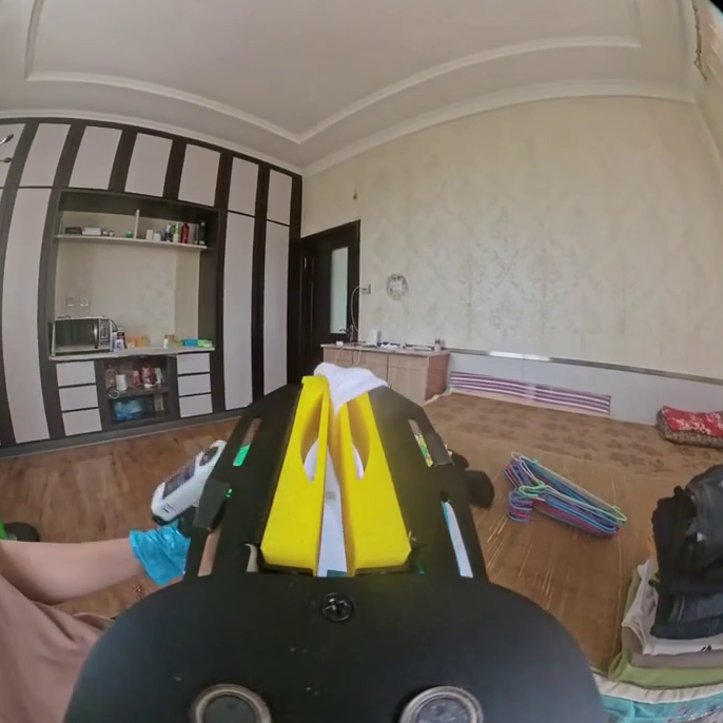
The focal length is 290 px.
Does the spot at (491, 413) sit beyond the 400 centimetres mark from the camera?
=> No
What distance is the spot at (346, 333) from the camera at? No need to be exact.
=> Around 397 centimetres
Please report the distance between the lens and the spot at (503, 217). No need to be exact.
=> Around 253 centimetres
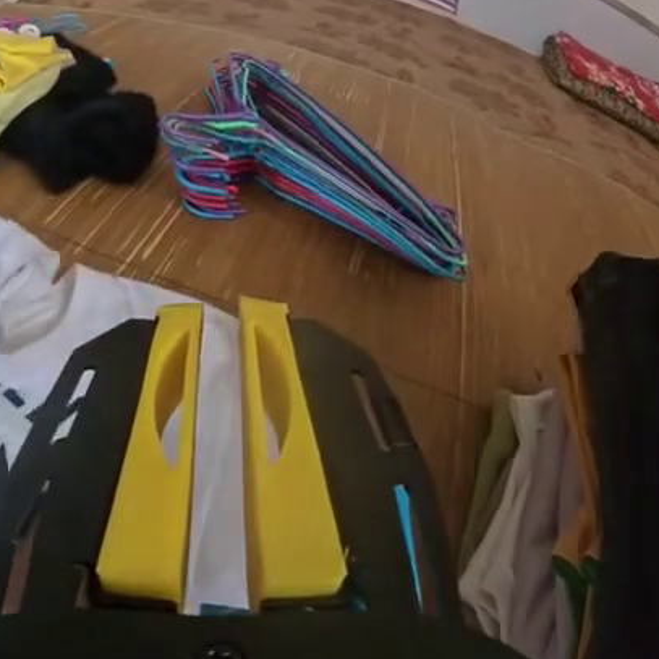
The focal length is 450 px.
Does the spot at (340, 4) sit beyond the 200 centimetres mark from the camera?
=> No
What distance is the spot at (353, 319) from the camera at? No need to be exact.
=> Around 54 centimetres
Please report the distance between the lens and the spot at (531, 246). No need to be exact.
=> Around 78 centimetres
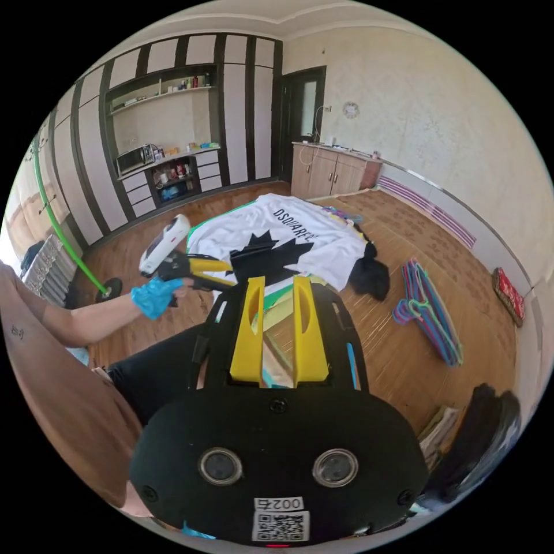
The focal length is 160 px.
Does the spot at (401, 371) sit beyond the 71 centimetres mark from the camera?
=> No
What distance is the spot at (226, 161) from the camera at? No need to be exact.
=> Around 269 centimetres
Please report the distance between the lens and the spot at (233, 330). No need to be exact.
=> Around 8 centimetres
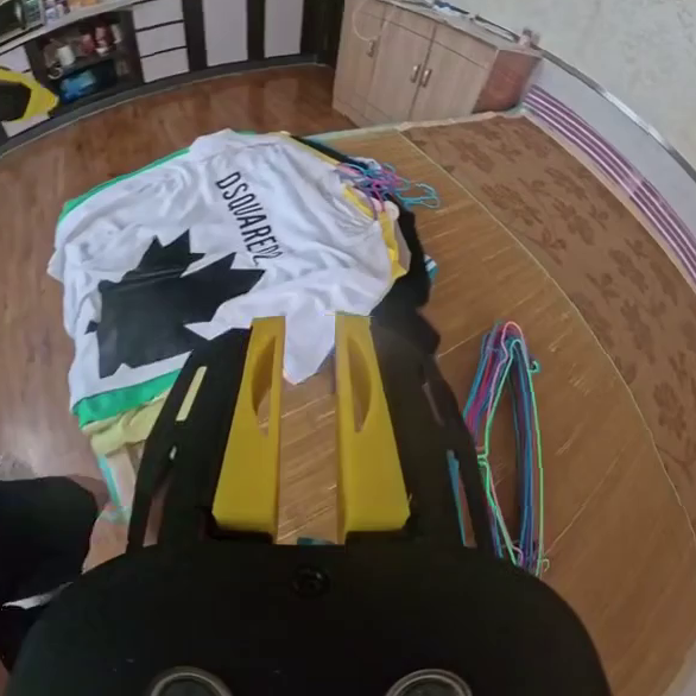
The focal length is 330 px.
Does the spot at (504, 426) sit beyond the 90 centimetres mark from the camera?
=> No
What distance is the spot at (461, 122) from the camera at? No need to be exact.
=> Around 138 centimetres
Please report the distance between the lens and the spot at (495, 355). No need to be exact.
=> Around 70 centimetres
